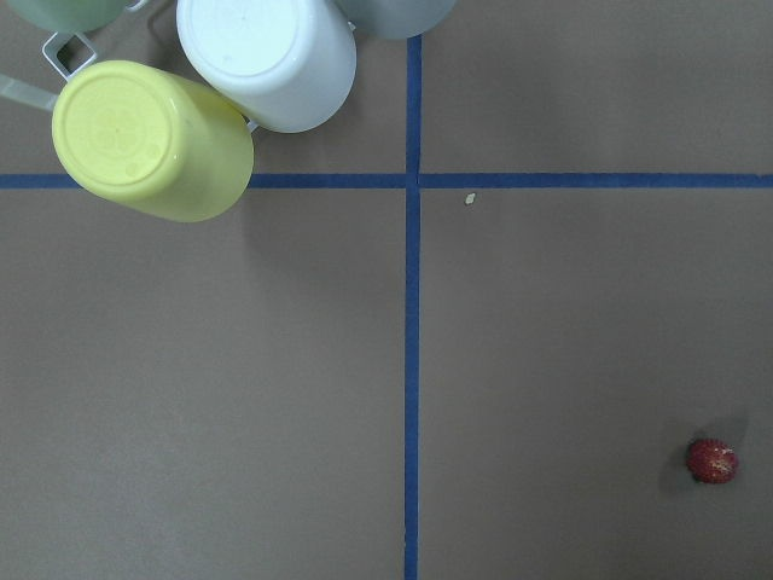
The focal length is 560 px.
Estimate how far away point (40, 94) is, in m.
0.296
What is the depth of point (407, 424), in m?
0.403
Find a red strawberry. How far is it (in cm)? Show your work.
Pixel: (713, 462)
Edges: (712, 439), (712, 482)
Span in pixels = 482 - 439 = 43 px
True span ≈ 2.8 cm
Depth = focal length · true span / span in pixels = 560 · 2.8 / 43 = 36.5 cm
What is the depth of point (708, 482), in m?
0.379
